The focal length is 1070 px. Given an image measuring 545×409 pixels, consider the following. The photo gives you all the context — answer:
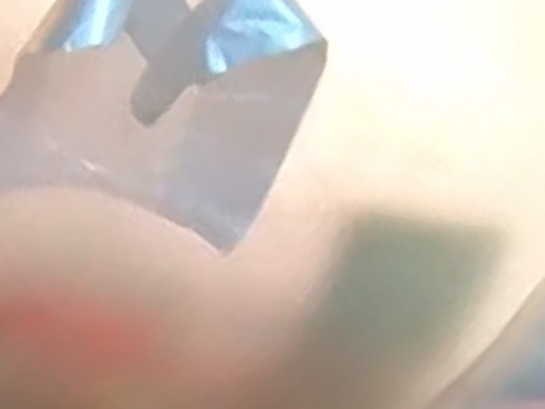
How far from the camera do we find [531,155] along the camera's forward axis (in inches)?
21.58

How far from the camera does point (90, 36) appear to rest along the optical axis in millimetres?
415

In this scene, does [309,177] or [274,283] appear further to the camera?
[274,283]

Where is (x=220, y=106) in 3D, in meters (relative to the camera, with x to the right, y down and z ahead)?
(-0.025, -0.046, 0.506)

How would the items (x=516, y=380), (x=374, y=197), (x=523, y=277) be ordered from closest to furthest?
(x=516, y=380) → (x=374, y=197) → (x=523, y=277)

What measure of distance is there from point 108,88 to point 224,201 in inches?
3.18

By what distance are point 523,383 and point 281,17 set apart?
0.665 ft

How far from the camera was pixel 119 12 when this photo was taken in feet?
1.39

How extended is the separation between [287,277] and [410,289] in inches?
2.90

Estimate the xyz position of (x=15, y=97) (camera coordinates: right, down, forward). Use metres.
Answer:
(-0.123, -0.051, 0.502)

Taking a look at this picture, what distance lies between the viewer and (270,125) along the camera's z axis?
0.50 m

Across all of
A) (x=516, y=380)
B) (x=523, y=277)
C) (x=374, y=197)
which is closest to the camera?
(x=516, y=380)

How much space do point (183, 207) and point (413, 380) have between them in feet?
0.72

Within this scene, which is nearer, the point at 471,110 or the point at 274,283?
the point at 471,110

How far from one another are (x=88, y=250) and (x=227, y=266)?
0.08m

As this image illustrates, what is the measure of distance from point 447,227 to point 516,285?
0.07 m

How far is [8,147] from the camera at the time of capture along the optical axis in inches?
20.06

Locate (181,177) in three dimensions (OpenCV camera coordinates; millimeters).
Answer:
(-45, -13, 532)

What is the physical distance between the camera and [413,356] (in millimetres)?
670

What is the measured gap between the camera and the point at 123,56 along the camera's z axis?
505mm

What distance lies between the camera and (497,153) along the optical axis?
54.8cm

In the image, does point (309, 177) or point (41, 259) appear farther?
point (41, 259)

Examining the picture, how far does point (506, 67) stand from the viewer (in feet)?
1.63
